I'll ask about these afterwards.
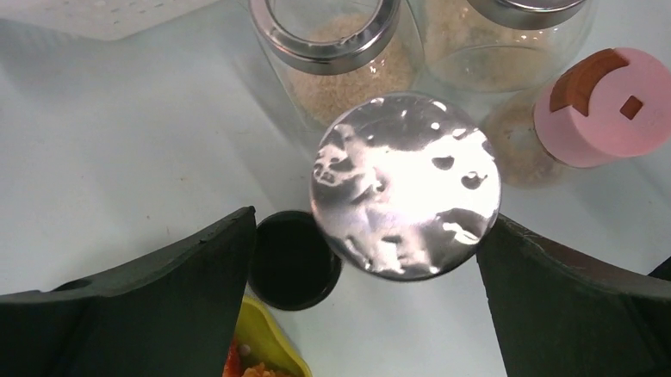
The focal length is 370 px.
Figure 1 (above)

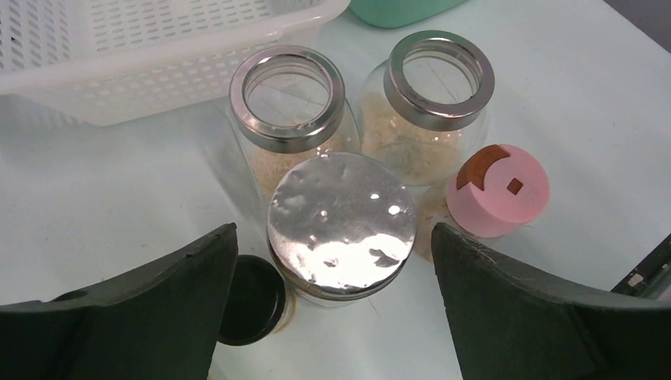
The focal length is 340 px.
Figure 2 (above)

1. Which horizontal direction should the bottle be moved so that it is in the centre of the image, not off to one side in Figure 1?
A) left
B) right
A) left
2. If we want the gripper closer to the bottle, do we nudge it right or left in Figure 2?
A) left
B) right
B) right
